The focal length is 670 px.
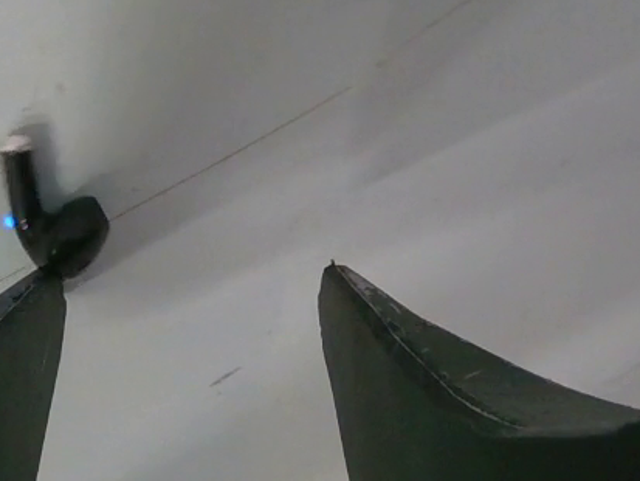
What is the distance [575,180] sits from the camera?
215 mm

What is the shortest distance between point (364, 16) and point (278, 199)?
0.05 meters

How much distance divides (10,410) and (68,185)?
5.0 cm

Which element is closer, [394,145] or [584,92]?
[394,145]

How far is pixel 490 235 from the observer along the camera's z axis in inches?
8.27

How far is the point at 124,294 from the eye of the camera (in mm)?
155

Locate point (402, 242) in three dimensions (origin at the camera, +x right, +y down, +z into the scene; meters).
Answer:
(0.022, 0.000, 0.193)

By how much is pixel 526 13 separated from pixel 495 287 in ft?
0.30

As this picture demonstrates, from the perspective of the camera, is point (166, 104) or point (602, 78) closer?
point (166, 104)

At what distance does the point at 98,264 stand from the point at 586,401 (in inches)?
4.00

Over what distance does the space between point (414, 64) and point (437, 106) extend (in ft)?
0.05

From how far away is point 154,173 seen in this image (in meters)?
0.14

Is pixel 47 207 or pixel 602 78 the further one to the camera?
pixel 602 78

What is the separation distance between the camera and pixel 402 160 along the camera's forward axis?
0.573 feet

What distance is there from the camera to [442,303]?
21.8 cm

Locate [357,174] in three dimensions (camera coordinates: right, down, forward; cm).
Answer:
(0.9, -1.6, 17.0)

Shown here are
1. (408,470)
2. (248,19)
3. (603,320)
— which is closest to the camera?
(408,470)

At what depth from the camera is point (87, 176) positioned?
0.13 m

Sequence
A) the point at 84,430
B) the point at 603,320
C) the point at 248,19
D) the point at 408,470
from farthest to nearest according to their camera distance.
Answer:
the point at 603,320 > the point at 84,430 > the point at 248,19 > the point at 408,470

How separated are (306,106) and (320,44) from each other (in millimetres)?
14

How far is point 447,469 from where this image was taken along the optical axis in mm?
81

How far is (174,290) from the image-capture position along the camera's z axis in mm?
162

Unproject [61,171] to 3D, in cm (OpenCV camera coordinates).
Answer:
(-5.3, -1.4, 12.9)
